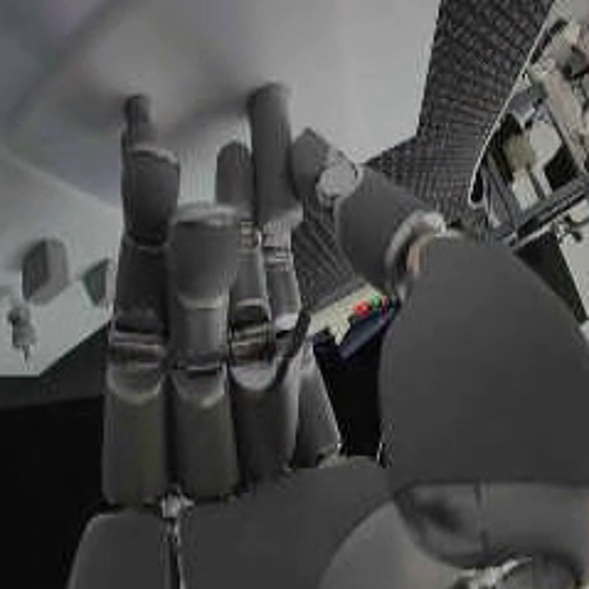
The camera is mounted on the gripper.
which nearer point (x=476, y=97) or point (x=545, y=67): Point (x=476, y=97)
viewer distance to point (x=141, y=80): 9.0 cm
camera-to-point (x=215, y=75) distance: 10.3 cm
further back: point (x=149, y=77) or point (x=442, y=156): Point (x=442, y=156)
